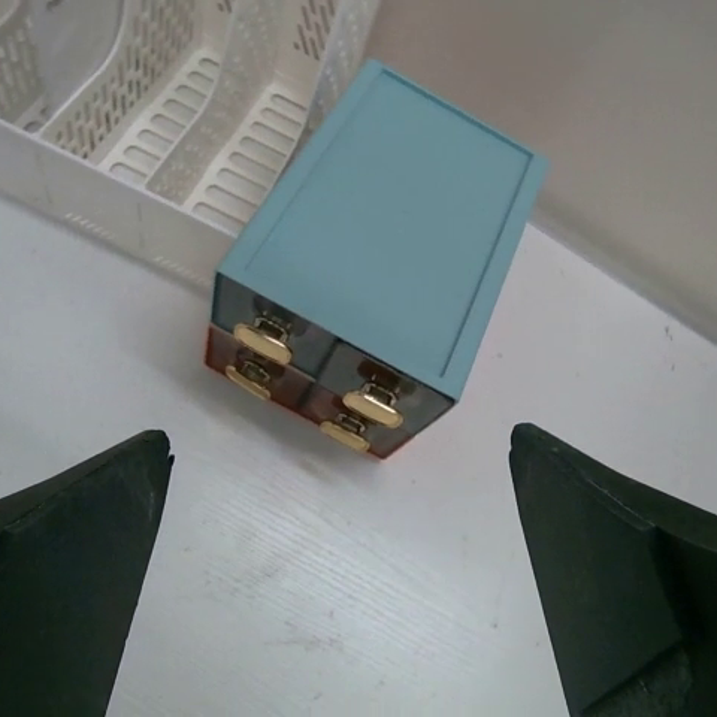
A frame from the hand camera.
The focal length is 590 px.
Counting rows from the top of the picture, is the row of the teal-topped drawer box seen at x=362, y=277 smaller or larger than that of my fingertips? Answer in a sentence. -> The row number is smaller for the teal-topped drawer box seen at x=362, y=277.
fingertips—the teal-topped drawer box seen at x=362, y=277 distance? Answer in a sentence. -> Distance is 22.9 centimeters.
